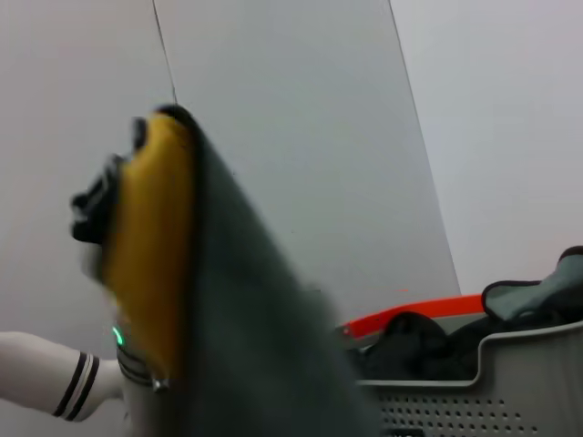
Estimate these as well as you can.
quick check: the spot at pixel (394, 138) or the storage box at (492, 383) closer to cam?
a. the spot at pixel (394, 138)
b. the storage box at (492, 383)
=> b
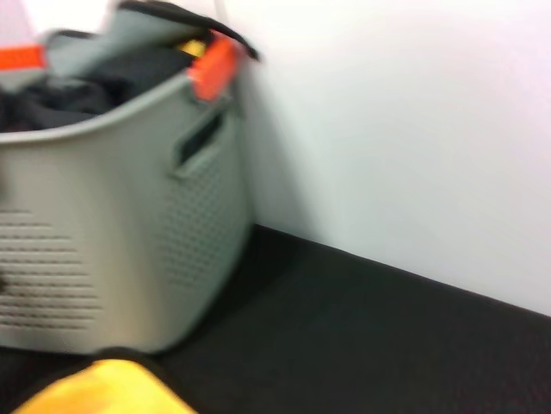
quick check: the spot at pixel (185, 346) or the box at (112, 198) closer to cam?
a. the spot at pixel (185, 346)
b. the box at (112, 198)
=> b
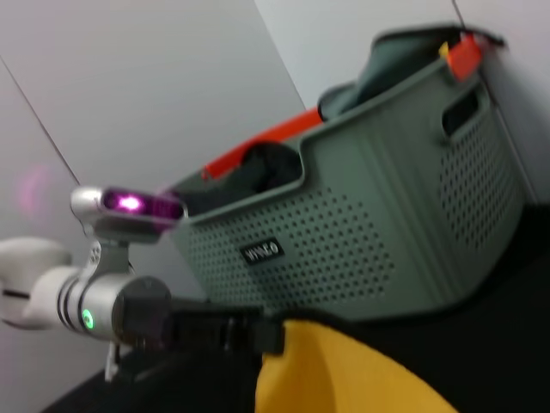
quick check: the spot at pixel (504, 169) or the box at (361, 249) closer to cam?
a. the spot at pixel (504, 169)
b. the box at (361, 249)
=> b
